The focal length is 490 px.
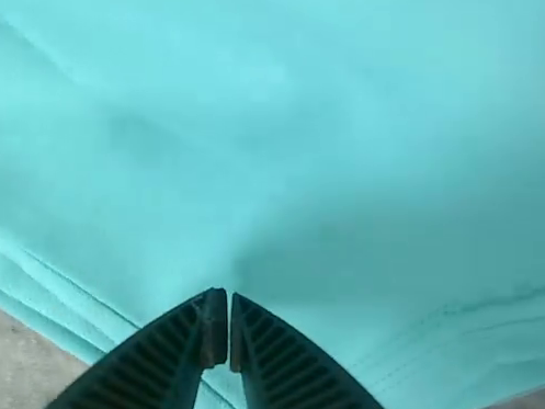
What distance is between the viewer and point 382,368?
0.479 feet

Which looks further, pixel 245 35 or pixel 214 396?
pixel 214 396

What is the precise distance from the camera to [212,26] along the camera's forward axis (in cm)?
10.8

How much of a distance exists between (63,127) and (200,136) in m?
0.03

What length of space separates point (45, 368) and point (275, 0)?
13.1 cm

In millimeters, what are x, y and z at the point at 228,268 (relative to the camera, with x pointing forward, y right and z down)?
(135, -12, 18)

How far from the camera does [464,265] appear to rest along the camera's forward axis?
0.13 m

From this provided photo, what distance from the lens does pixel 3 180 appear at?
0.414 feet

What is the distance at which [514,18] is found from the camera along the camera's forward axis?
10.4cm

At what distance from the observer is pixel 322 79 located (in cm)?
11.2

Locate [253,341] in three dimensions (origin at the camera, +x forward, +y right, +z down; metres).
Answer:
(0.108, -0.004, 0.030)

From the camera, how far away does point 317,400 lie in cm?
8.9

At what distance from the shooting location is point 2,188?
0.13 meters

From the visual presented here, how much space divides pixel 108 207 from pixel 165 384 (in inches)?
2.09

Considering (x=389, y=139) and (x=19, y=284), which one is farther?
(x=19, y=284)

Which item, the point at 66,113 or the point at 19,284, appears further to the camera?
the point at 19,284

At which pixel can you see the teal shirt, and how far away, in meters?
(316,125), 0.116 meters

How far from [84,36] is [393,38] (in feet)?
0.22
